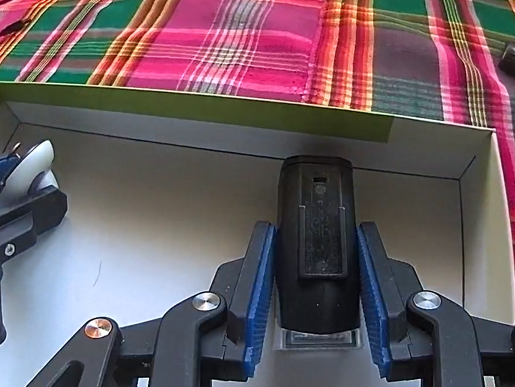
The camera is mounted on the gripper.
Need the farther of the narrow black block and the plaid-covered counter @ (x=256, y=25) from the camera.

the plaid-covered counter

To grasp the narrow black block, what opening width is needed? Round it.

1 inch

